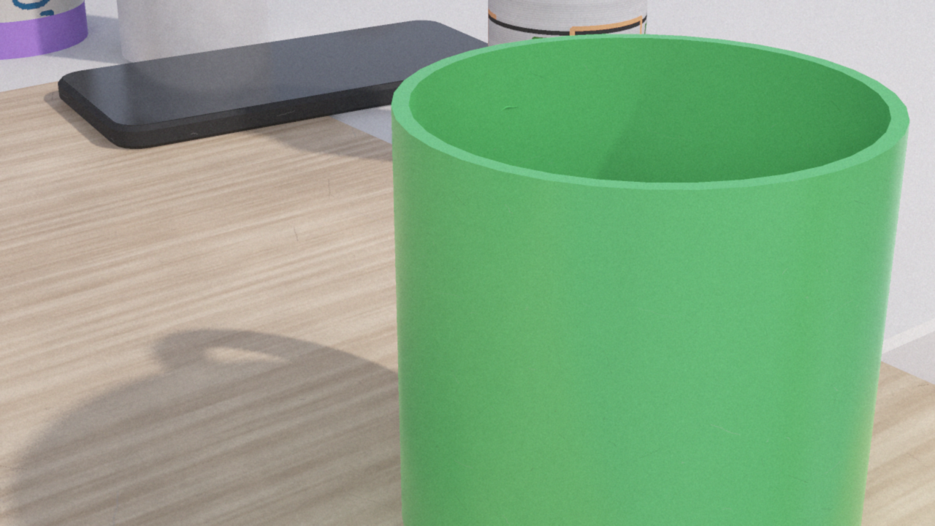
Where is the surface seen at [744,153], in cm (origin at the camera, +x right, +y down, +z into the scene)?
(5.6, -2.2, 29.7)

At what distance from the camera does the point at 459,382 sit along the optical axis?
24.6 centimetres

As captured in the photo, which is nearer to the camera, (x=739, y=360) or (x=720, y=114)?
(x=739, y=360)

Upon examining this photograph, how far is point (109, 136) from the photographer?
1.612 ft

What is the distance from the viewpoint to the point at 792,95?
28.5 cm

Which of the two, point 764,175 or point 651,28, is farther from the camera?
point 651,28

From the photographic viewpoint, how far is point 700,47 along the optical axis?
0.962 feet

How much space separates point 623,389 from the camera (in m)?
0.231

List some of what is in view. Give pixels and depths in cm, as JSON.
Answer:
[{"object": "phone", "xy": [256, 83], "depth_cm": 52.9}]

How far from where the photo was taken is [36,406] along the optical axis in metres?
0.330

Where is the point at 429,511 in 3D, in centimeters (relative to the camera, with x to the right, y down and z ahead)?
(-0.7, 4.5, 26.5)

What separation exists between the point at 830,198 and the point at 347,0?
48.1 cm

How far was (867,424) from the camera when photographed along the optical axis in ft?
0.850

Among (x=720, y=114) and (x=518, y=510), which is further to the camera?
(x=720, y=114)

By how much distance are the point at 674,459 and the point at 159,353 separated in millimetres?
159

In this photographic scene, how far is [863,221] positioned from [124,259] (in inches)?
9.16

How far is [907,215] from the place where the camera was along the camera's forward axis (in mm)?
433

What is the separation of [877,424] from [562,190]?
0.436ft
